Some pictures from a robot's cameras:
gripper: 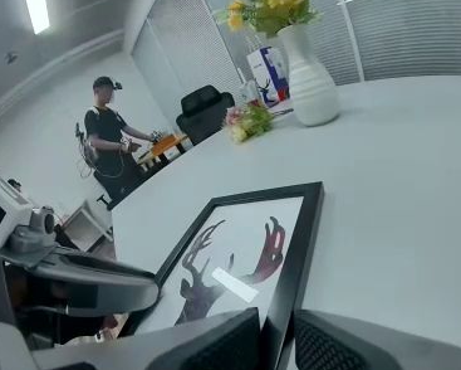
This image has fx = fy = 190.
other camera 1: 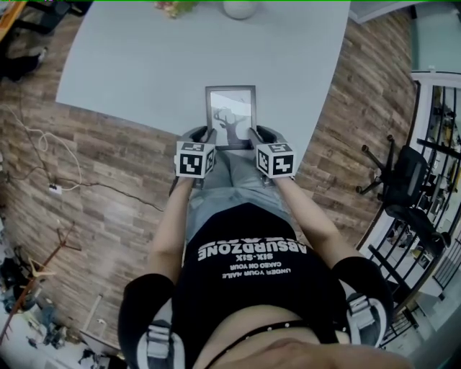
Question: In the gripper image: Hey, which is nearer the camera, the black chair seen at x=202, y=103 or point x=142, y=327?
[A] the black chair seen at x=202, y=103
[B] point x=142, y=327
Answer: B

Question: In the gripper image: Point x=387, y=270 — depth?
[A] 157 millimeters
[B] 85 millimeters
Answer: B

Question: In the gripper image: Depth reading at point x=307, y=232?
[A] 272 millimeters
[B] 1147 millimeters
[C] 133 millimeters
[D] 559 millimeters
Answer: C

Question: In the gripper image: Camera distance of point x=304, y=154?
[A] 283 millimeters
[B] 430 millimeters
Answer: A

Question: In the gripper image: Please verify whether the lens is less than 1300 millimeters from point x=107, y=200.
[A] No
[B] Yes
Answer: A

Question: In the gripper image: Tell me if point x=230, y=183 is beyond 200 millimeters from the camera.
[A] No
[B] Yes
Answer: B

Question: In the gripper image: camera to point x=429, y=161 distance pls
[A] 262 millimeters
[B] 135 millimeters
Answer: B

